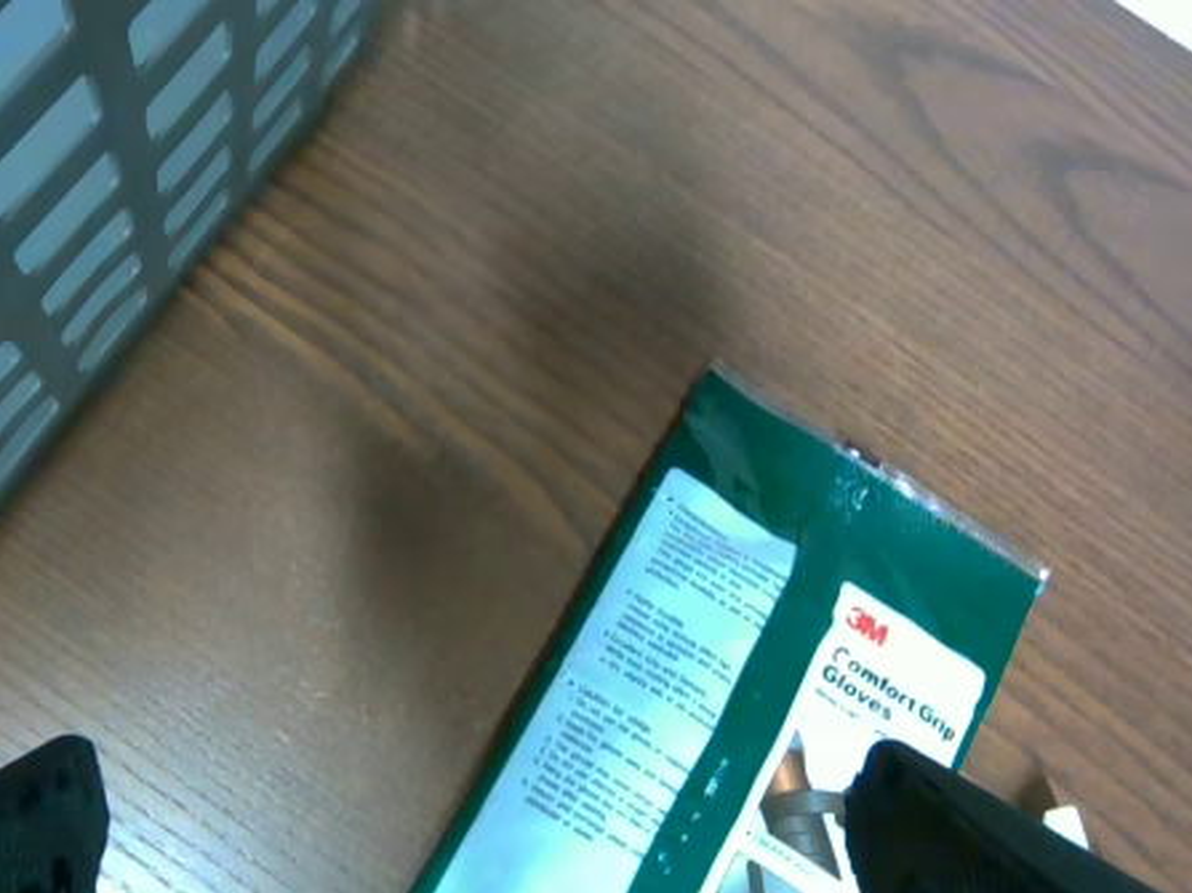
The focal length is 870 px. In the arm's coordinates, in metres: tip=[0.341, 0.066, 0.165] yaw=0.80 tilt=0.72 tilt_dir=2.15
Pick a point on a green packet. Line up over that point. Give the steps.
Green packet: at (796, 614)
Going straight down, the gripper lands at: (354, 731)
Offset right in the picture ≈ 0.140 m
Offset up in the picture ≈ 0.037 m
Picture right, in the arm's axes = (cos(yaw), sin(yaw)) = (cos(0.80), sin(0.80)) = (0.697, 0.717)
Picture up, in the arm's axes = (-sin(yaw), cos(yaw)) = (-0.717, 0.697)
Move = offset right × picture right + offset up × picture up = 0.140 × (0.697, 0.717) + 0.037 × (-0.717, 0.697) = (0.071, 0.126) m
New position = tip + move = (0.341, 0.066) + (0.071, 0.126) = (0.412, 0.192) m
Length of the move = √(0.071² + 0.126²) = 0.145 m
Already lined up (within 0.02 m)? 0.145 ≥ 0.02, so no
